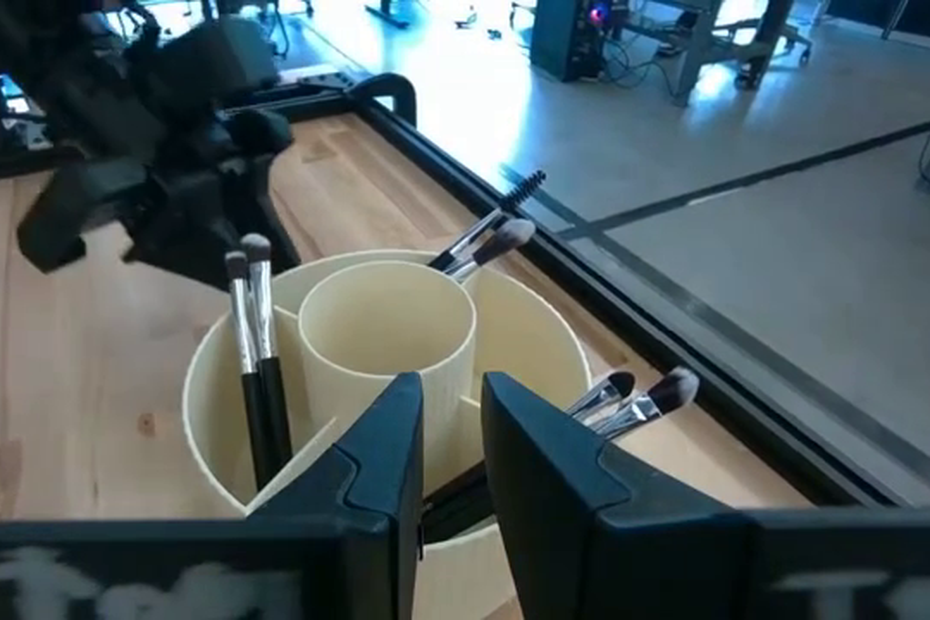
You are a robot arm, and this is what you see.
- Tool tip moves 8 centimetres along its heading. Still short of the brush at (257, 243) afterwards?
- Yes.
- Tool tip moves 9.7 centimetres along its heading. Still short of the cream cup-like holder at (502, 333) afterwards?
- Yes.
- Tool tip moves 8 centimetres along its heading. Still short of the silver ferrule at (241, 319) afterwards?
- Yes.
